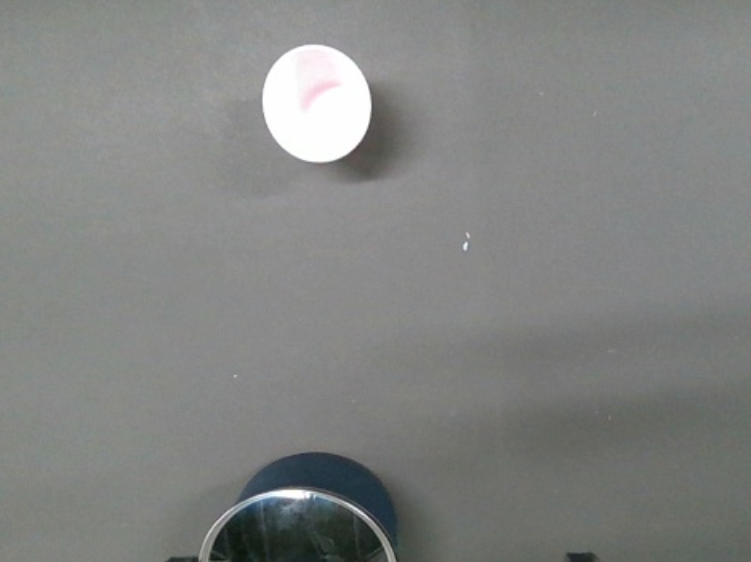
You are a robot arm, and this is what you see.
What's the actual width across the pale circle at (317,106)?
7.9 cm
